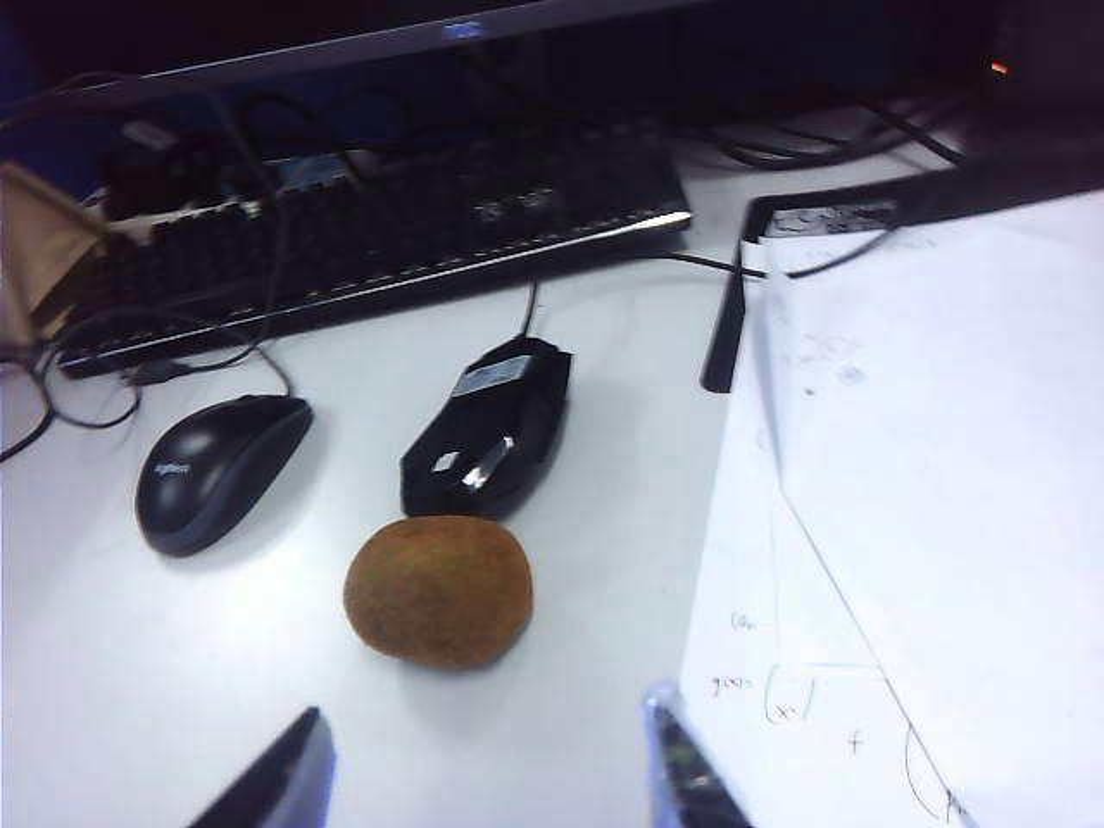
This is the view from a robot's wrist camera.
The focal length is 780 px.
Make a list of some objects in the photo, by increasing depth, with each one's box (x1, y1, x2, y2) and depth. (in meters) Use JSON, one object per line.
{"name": "white paper sheet", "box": [680, 286, 957, 828], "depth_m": 0.276}
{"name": "brown kiwi fruit", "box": [343, 516, 533, 669], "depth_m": 0.284}
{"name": "black computer mouse", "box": [400, 336, 571, 518], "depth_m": 0.337}
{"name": "white paper sheet", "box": [766, 193, 1104, 828], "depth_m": 0.365}
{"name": "black computer mouse", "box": [135, 395, 312, 557], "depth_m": 0.385}
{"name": "black cable", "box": [787, 171, 964, 279], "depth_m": 0.489}
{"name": "black cable", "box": [41, 305, 293, 428], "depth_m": 0.512}
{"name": "black keyboard", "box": [60, 126, 692, 376], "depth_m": 0.525}
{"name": "brown cardboard object", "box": [0, 162, 107, 345], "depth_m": 0.566}
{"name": "black cable", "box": [457, 48, 605, 128], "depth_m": 0.598}
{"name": "black cable", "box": [236, 91, 364, 183], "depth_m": 0.625}
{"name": "black cable", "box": [323, 86, 417, 135], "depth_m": 0.655}

